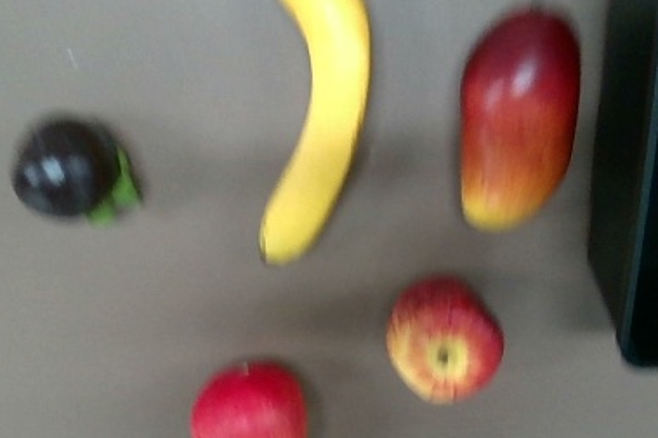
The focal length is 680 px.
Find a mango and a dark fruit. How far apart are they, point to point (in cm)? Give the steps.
Mango: pixel (518, 119), depth ≈ 34.6 cm
Dark fruit: pixel (66, 169), depth ≈ 37.7 cm
Gap across the image ≈ 24.6 cm
Depth gap = 37.7 - 34.6 = 3.1 cm
Distance = sqrt(gap across the image^2 + depth gap^2) = sqrt(24.6^2 + 3.1^2) = 24.8 cm
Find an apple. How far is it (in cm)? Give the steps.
Location: (443, 341)
Edges: (404, 291), (478, 390)
Apparent span = sqrt((478 - 404)^2 + (390 - 291)^2) = 124 px
True span ≈ 7.4 cm
Depth = focal length * true span / apparent span = 680 * 7.4 / 124 = 40.6 cm
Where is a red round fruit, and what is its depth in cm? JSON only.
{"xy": [250, 423], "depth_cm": 41.9}
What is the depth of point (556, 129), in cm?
35.0
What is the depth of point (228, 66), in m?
0.399
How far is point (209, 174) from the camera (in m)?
0.425
